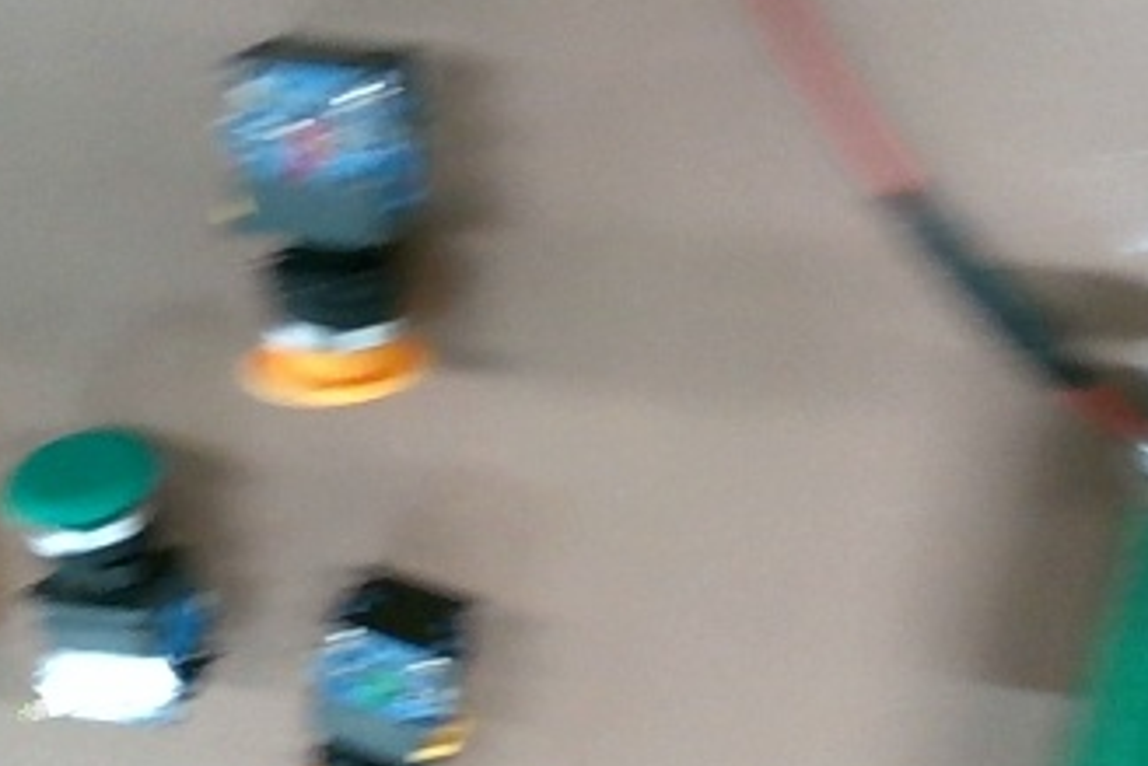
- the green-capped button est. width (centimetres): 4
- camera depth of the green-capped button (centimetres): 35
